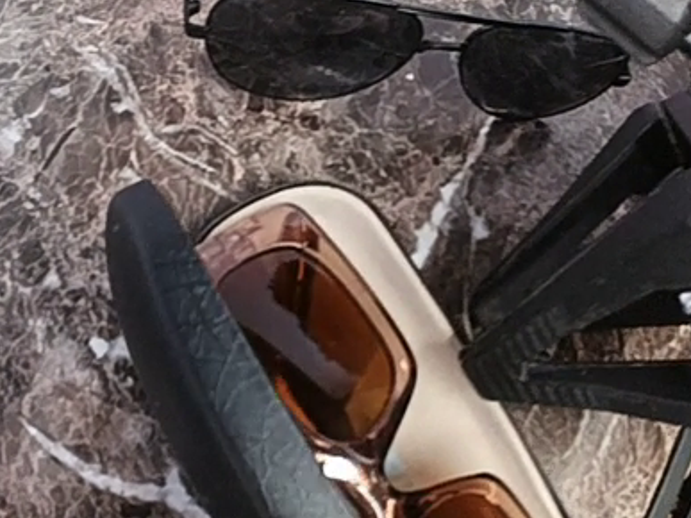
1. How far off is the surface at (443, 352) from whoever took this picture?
157 millimetres
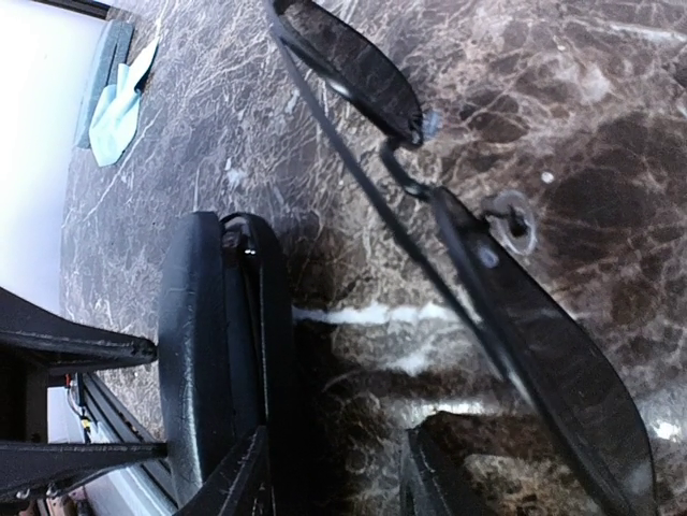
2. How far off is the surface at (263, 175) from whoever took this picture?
147 millimetres
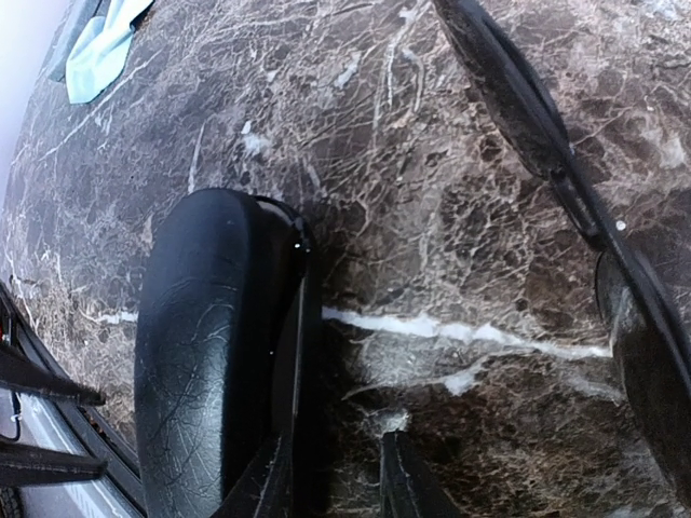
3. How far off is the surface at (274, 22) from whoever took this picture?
145 millimetres
